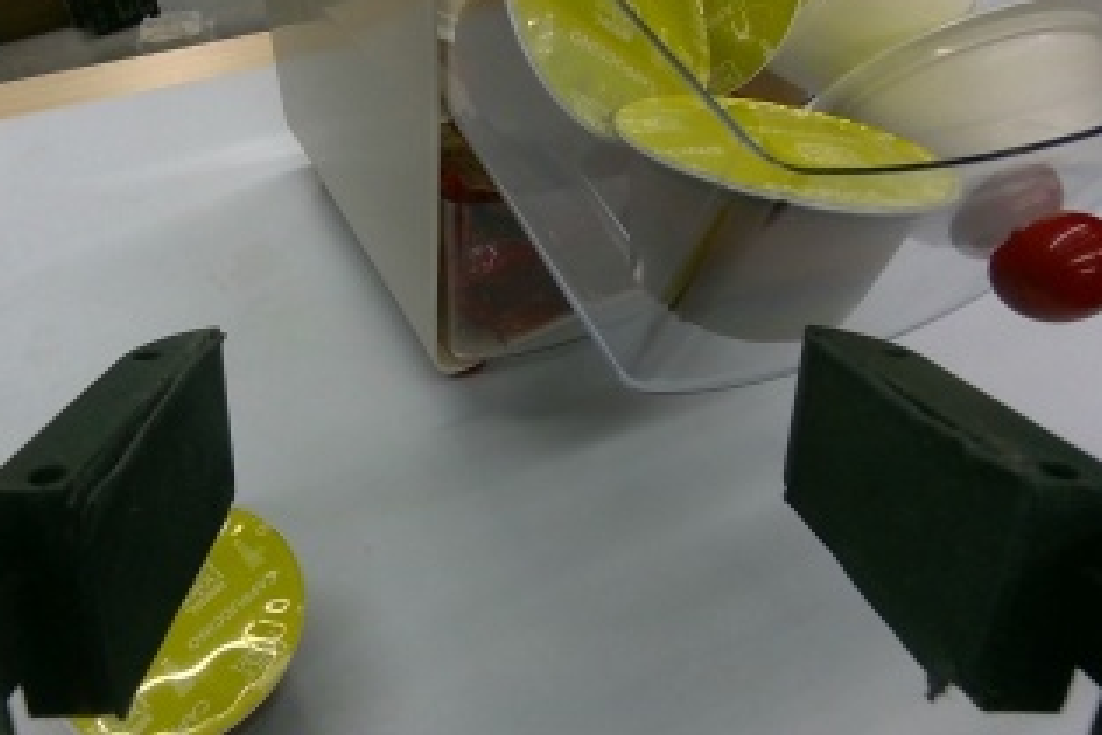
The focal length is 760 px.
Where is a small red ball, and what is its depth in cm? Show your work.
Position in the image: (1061, 264)
Opposite edges: (1061, 215), (1061, 320)
Apparent size = 320 − 215 = 105 px
Real size ≈ 1.6 cm
Depth = focal length × real size / apparent size = 760 × 1.6 / 105 = 11.6 cm
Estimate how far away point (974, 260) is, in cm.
12.4
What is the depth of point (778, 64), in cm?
15.9
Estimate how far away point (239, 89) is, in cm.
39.5
